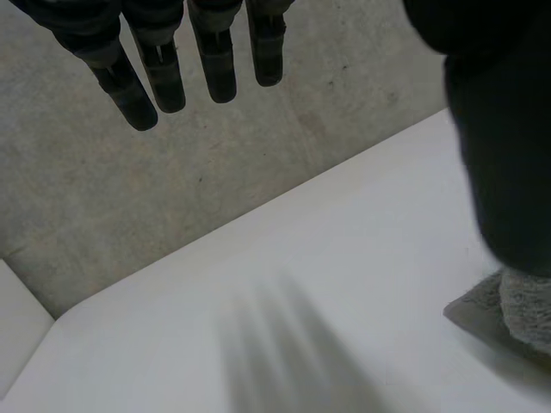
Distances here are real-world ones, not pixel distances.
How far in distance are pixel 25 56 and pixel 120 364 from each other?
48.7 centimetres

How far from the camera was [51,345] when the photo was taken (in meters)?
0.51

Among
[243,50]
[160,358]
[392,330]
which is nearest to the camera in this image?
[392,330]

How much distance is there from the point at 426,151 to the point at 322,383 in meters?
0.45

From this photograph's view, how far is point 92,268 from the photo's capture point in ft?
2.04

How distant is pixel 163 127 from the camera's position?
596 millimetres

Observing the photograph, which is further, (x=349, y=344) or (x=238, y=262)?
(x=238, y=262)

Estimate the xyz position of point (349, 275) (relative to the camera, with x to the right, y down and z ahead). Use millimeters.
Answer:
(74, 67, 339)

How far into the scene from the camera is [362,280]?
12.67 inches

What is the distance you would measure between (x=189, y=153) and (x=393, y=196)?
1.198 ft

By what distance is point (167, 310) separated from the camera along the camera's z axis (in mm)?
443

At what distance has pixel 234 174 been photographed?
648 mm

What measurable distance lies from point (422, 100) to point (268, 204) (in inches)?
15.55

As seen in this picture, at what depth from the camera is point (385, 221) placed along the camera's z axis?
0.41 m

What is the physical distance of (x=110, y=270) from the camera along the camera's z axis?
24.89 inches

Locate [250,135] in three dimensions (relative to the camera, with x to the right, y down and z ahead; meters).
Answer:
(-0.048, -0.140, 0.638)

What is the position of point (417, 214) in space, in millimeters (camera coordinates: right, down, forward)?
(164, 6, 390)

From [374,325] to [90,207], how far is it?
21.04 inches

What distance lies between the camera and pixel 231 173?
646 millimetres

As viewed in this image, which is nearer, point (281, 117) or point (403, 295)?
point (403, 295)

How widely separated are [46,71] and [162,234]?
32.4 centimetres

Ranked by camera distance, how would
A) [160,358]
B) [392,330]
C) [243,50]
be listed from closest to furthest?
[392,330], [160,358], [243,50]

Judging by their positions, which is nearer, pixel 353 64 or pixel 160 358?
pixel 160 358
